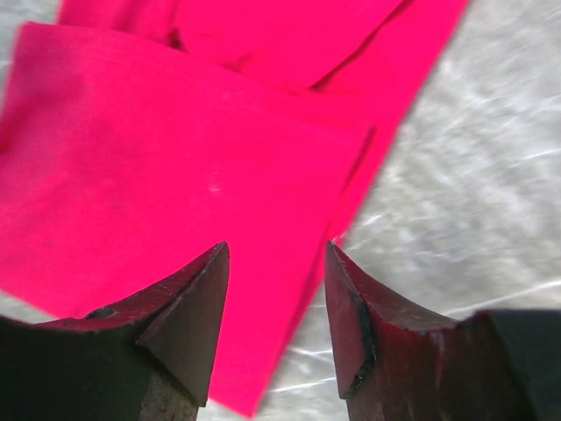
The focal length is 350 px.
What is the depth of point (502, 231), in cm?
20.8
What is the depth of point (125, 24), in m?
0.236
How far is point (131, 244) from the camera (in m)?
0.242
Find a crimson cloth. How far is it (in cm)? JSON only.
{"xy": [170, 129], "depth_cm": 23.5}
